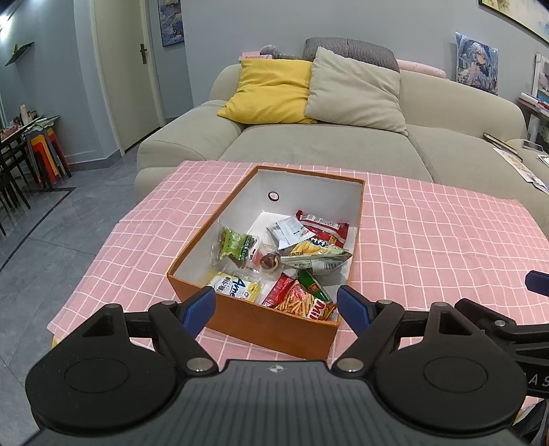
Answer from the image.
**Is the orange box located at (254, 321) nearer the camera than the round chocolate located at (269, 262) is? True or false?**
true

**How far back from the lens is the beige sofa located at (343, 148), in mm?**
811mm

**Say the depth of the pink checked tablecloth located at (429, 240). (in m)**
0.470m

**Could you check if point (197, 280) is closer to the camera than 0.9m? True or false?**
true

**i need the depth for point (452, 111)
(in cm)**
103.0cm

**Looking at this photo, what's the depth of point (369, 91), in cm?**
94.8cm

